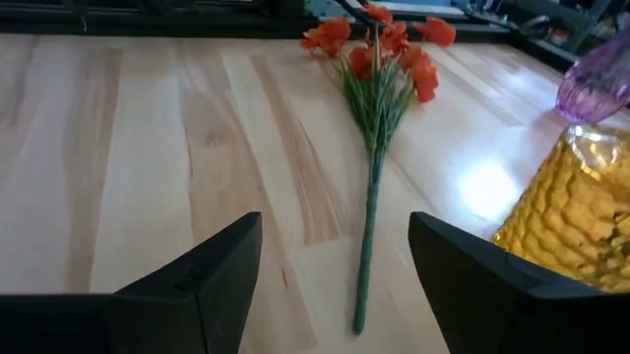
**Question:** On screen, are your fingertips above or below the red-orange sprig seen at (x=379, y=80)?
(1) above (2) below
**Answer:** (2)

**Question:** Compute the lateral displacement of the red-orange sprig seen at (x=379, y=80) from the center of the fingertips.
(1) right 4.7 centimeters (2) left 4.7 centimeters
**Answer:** (1)

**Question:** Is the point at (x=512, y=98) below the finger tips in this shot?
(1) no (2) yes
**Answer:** (1)

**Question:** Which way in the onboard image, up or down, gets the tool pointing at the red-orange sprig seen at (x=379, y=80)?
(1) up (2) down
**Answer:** (1)

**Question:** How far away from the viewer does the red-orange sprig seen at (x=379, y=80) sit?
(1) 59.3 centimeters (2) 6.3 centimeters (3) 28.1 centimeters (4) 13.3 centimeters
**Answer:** (3)

